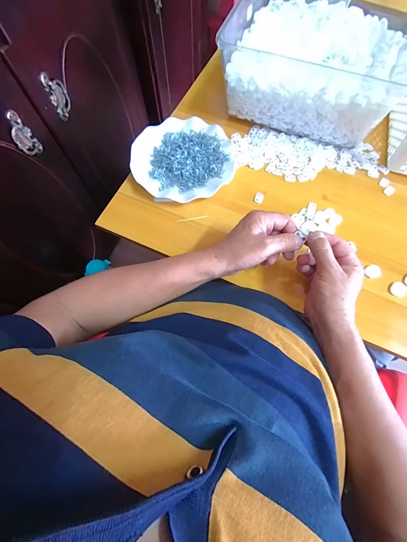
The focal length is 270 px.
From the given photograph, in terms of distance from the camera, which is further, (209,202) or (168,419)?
(209,202)

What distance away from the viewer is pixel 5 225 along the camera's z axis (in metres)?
0.549

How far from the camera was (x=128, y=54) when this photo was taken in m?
0.657

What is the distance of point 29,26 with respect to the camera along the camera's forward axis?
0.422m

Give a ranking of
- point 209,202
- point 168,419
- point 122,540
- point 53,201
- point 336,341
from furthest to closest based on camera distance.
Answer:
point 53,201, point 209,202, point 336,341, point 168,419, point 122,540

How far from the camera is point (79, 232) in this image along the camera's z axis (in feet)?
2.467

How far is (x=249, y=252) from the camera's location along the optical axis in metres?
0.342

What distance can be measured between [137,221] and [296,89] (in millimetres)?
344

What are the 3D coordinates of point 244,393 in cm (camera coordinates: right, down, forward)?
(3.6, 10.9, 23.8)

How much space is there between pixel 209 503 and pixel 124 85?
2.804ft

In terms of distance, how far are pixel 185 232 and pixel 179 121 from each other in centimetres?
22.6

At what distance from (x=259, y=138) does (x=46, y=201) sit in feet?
1.607

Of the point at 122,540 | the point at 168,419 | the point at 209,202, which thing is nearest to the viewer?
the point at 122,540

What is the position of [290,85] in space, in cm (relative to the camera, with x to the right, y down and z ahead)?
(14.5, -30.9, 44.4)

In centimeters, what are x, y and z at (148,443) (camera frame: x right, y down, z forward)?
(-3.4, 10.6, 16.4)

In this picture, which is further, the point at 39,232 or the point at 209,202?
the point at 39,232

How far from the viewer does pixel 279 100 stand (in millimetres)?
456

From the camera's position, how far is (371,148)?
0.501m

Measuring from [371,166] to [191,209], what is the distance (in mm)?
342

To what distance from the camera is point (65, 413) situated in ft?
0.525

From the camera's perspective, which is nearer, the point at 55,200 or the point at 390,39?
the point at 390,39

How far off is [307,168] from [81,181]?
53.7cm

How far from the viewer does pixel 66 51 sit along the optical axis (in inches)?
19.81
